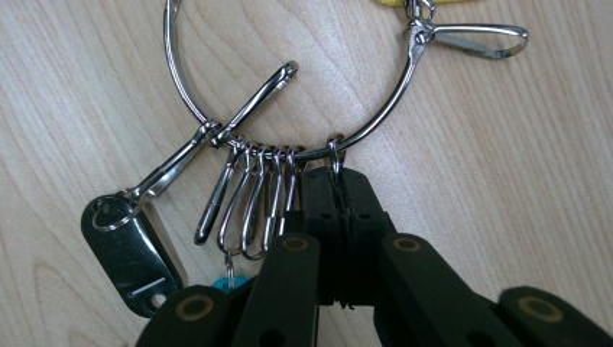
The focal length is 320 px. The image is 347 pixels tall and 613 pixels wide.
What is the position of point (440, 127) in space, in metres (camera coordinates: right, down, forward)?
(0.047, -0.016, 0.110)

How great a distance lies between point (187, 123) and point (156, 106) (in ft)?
0.039

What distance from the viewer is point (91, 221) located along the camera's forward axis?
106 mm

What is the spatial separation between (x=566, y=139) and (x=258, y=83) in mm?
110

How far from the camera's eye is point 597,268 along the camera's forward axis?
0.373ft

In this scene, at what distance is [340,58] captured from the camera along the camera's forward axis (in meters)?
0.108

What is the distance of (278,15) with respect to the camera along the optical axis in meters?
0.107

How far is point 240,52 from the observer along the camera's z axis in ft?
0.352

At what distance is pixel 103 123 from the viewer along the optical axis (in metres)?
0.108

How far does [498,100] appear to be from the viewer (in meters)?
0.109

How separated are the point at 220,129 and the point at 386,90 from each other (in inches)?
2.31

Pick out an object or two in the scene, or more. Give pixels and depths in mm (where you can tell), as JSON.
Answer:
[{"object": "key ring", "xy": [289, 109]}, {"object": "black tag", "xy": [130, 253], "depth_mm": 108}]

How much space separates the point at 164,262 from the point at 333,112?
3.09 inches

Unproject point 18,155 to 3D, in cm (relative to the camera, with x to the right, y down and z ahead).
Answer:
(-10.0, -0.6, 10.8)

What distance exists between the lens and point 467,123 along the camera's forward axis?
0.109 m
